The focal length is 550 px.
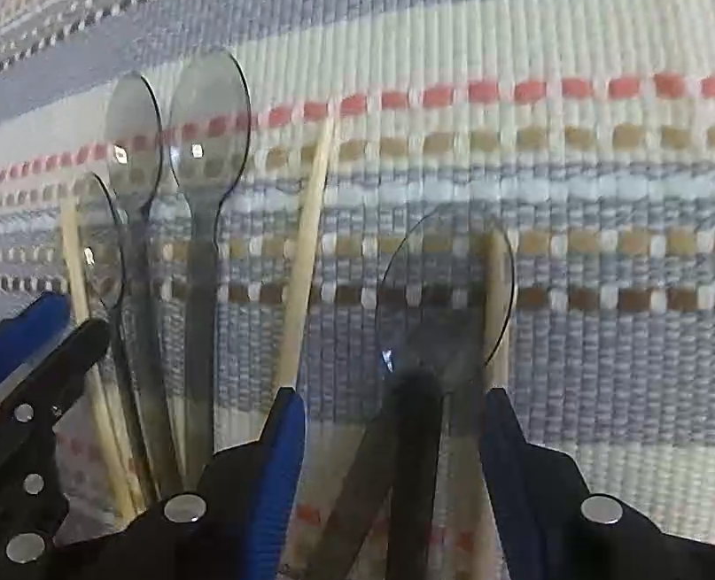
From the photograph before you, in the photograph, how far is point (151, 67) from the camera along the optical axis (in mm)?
195

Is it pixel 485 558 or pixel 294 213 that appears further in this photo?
pixel 294 213

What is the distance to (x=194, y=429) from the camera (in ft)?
0.589

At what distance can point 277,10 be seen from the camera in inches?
6.72

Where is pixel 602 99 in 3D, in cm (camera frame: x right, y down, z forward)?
(6.4, -5.0, 12.8)

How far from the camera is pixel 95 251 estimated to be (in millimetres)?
204

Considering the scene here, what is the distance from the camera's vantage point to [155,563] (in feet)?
0.217

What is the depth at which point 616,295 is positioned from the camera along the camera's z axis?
0.415 ft

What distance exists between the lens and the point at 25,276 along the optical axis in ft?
0.746

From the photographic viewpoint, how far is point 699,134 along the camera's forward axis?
117mm

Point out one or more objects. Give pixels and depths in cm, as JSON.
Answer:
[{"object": "grey spoon", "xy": [440, 285], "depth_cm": 14.6}]

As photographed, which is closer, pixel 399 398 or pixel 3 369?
pixel 399 398

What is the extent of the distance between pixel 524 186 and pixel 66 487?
0.228 meters

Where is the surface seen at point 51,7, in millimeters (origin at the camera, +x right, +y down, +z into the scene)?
(-170, -151, 234)

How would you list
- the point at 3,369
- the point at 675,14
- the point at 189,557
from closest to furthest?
the point at 189,557
the point at 675,14
the point at 3,369

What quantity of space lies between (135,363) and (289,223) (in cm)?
8.3

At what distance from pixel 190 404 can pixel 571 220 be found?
135mm

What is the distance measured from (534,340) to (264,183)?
9.5cm
